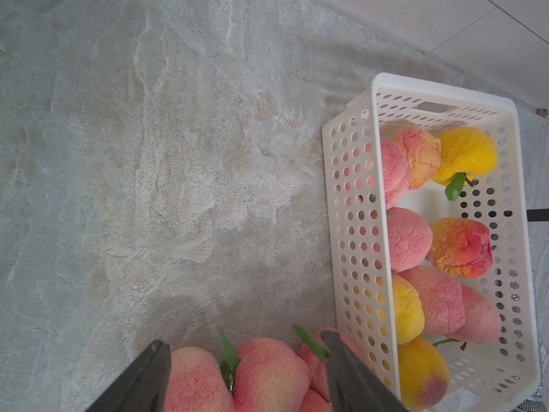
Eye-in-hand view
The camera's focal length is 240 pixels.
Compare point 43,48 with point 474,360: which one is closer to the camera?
point 43,48
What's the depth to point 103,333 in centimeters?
18.0
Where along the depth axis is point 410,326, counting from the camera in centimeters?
24.2
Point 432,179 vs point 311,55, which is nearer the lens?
point 311,55
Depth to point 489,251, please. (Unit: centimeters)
32.9
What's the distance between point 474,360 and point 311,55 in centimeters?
44.2
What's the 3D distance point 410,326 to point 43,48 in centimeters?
39.4
